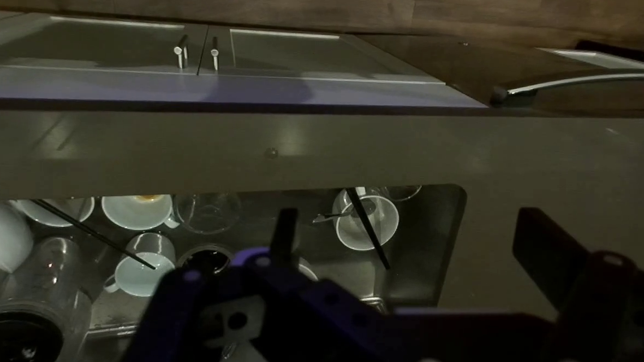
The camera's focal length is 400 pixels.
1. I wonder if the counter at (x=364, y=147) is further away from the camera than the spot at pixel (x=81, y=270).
no
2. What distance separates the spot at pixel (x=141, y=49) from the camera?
65.9 centimeters
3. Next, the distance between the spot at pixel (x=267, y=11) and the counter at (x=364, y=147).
87.9 centimeters
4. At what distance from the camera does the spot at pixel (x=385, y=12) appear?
127.7 centimeters
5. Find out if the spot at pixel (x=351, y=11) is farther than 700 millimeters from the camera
yes
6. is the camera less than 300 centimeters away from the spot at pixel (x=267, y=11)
yes
